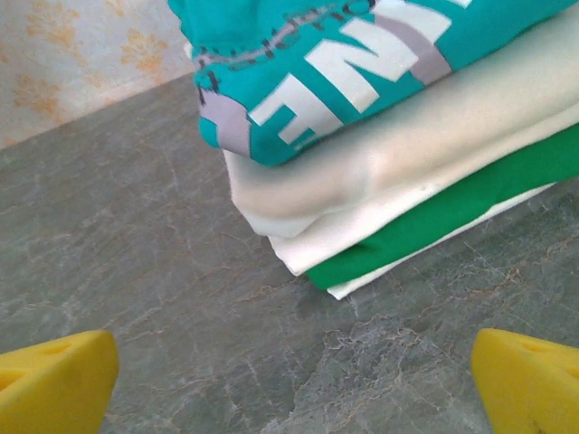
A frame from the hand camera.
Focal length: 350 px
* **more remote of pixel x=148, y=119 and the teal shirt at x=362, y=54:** pixel x=148, y=119
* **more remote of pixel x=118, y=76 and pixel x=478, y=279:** pixel x=118, y=76
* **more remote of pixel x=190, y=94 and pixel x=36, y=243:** pixel x=190, y=94
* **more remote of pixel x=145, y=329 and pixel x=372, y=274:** pixel x=145, y=329
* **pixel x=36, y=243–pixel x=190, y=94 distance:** 22 centimetres
